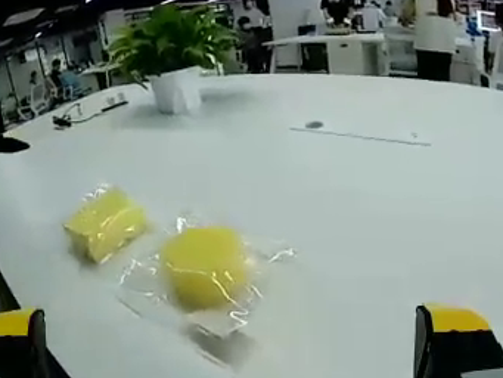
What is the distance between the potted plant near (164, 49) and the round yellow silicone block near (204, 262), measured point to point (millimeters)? About 674 mm
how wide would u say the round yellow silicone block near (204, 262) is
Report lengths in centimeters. About 6.8 cm
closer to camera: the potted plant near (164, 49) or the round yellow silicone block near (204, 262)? The round yellow silicone block
